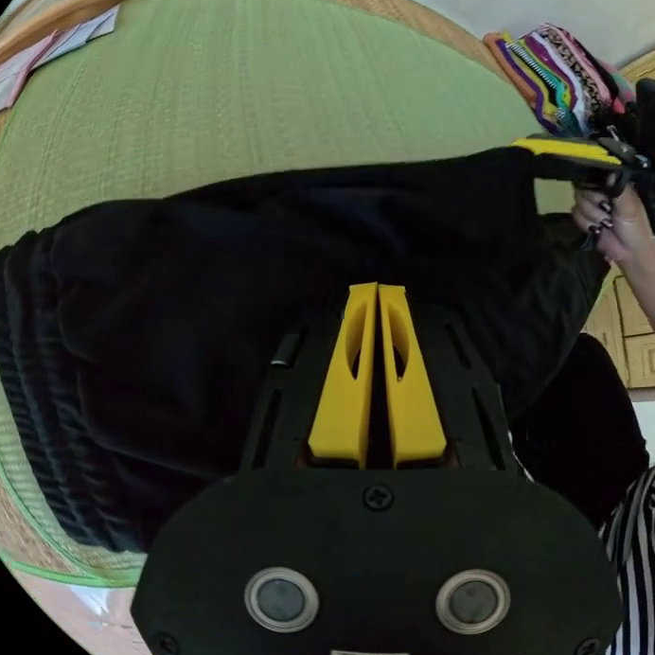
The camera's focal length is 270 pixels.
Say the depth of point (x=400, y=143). 12.8 inches
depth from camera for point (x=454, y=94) 16.1 inches
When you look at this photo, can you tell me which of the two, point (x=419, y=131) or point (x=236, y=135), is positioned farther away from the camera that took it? Point (x=419, y=131)
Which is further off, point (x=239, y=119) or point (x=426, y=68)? Point (x=426, y=68)
